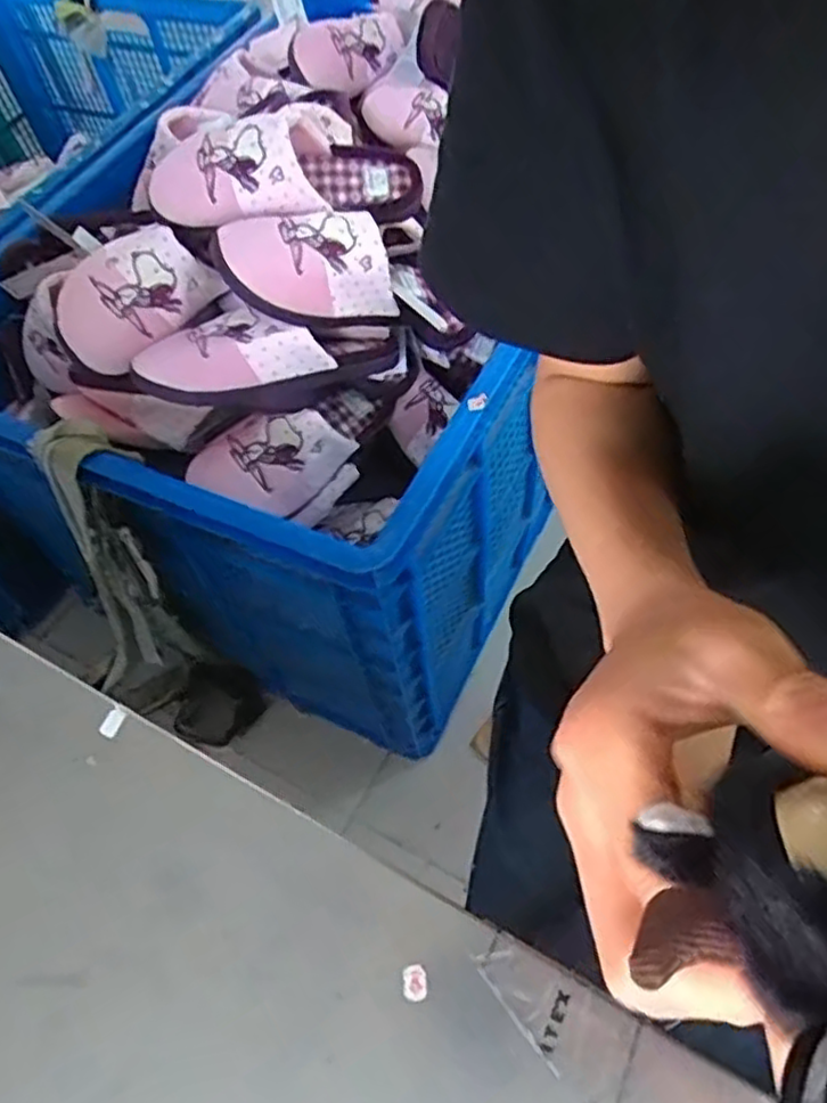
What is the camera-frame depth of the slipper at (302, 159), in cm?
72.2
